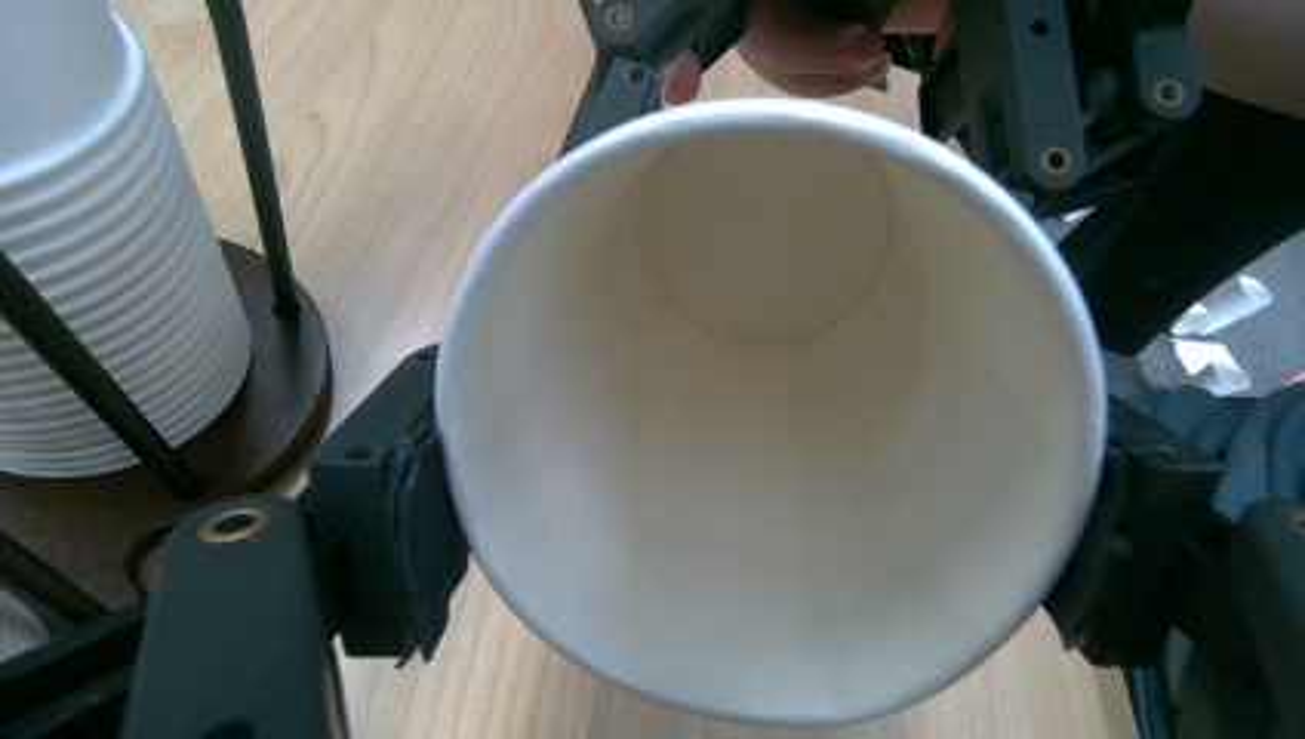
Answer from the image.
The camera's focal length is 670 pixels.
<question>Could a parallel gripper set to 100 mm close around the cup at x=774, y=395? Yes or no?</question>
<answer>yes</answer>
<question>please estimate depth for the cup at x=774, y=395</question>
<answer>130 mm</answer>
